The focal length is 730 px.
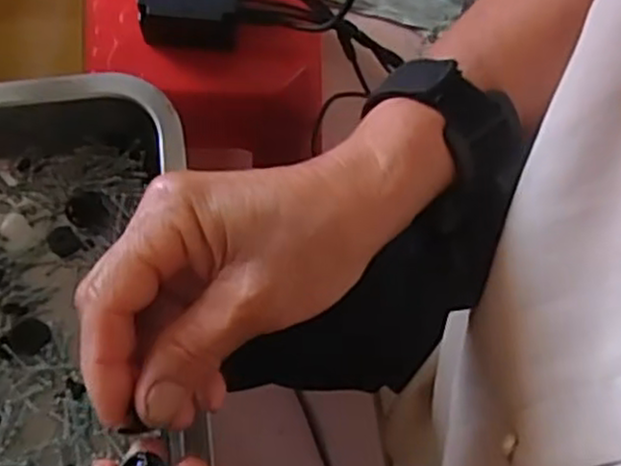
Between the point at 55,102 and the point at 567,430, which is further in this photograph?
the point at 55,102

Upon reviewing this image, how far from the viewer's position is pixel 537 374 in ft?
0.951

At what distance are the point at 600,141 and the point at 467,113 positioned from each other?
0.160 ft

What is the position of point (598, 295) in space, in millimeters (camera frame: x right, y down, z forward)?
(99, 21, 265)

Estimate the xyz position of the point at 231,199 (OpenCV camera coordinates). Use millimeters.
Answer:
(-27, -12, 247)

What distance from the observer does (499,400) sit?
0.311m

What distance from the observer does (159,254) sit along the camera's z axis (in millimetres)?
240

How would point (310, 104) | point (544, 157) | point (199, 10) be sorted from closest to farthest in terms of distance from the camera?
point (544, 157)
point (199, 10)
point (310, 104)

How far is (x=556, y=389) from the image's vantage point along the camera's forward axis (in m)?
0.283

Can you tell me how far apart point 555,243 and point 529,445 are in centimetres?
8.0

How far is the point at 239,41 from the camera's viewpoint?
62.1 centimetres

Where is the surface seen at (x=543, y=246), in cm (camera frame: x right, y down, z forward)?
(8.5, 0.4, 27.8)

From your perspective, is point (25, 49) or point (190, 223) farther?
point (25, 49)

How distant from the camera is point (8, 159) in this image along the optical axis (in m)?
0.372

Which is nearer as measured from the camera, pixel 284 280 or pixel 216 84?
pixel 284 280

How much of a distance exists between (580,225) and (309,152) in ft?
1.510

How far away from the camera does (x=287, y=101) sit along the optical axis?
630 mm

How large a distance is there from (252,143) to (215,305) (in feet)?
1.530

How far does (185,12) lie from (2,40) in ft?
0.582

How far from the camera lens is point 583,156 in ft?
0.839

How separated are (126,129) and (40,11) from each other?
121 millimetres

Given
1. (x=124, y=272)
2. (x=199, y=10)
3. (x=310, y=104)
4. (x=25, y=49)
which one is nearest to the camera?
(x=124, y=272)

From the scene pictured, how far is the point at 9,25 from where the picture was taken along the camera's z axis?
0.414 meters
